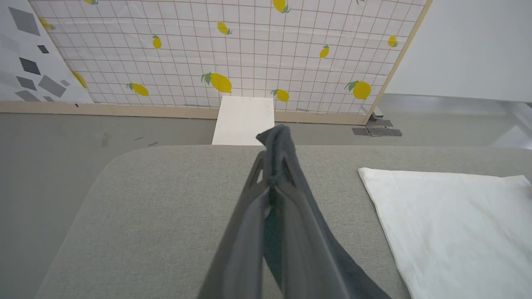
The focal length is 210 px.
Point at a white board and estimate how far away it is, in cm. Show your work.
Position in the image: (244, 121)
Opposite edges: (217, 120), (274, 122)
Size in the image = √((274 − 217)² + (122 − 120)²) = 57 px
Actual size ≈ 21.9 cm
Distance from the camera = focal length × actual size ÷ size in the image = 210 × 21.9 ÷ 57 = 80.7 cm
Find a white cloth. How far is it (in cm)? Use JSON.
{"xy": [455, 216], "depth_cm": 32.9}
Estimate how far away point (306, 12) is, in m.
0.644
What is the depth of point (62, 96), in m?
0.876
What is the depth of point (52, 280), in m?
0.257
